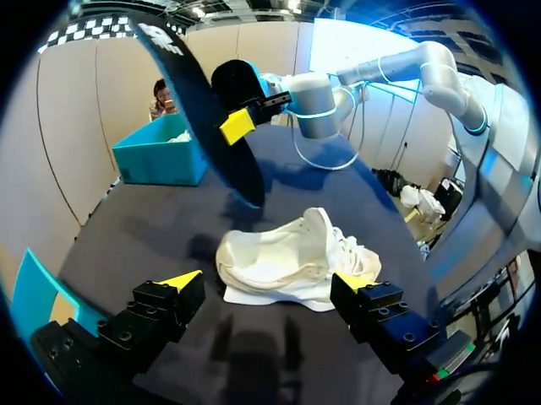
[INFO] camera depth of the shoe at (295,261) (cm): 28.4
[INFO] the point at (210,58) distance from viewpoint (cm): 170.0
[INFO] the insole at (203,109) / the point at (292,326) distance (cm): 30.7
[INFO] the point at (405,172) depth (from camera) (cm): 202.9
